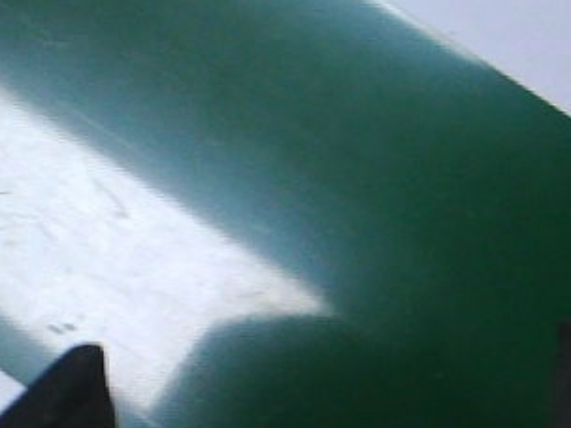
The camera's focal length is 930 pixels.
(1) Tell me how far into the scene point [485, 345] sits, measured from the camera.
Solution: 25.6 centimetres
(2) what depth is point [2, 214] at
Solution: 26.0 centimetres
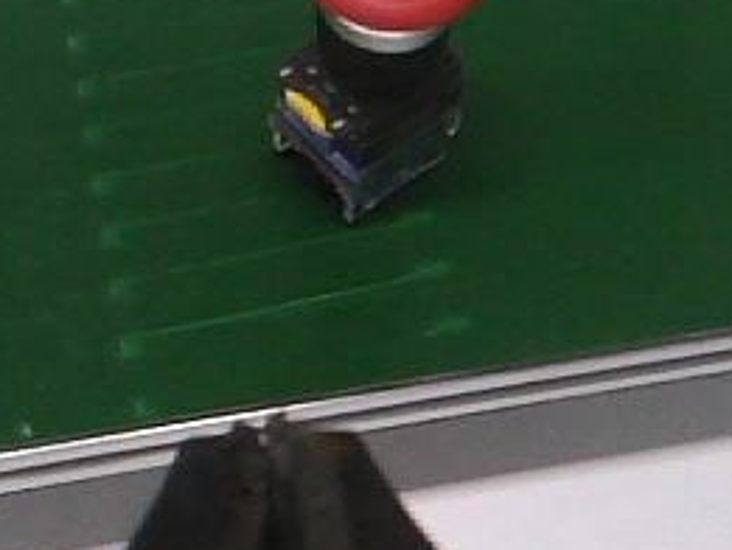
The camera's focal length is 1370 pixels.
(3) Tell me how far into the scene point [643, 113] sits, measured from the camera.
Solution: 35.5 centimetres
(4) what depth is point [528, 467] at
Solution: 38.0 centimetres
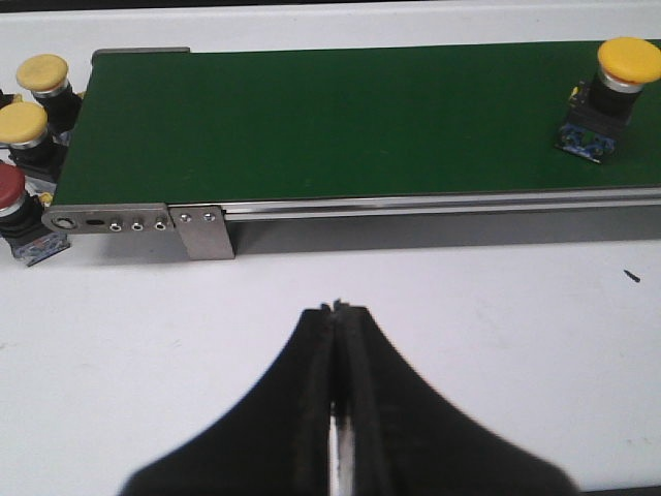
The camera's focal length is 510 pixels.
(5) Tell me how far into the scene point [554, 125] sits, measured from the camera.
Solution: 37.0 centimetres
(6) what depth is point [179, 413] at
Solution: 32.6 centimetres
